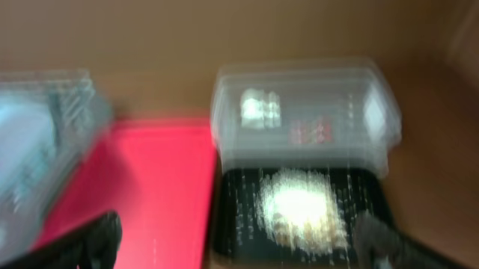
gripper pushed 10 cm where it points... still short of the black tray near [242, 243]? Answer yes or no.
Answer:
Yes.
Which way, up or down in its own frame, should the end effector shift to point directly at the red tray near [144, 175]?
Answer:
Down.
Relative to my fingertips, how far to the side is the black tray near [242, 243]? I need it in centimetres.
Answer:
0.7 cm right.
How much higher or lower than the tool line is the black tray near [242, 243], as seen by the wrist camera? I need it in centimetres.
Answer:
25.0 cm down.
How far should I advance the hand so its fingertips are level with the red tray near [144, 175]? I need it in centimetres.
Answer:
34.3 cm.
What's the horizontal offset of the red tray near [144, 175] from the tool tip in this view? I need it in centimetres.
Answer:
19.4 cm left.
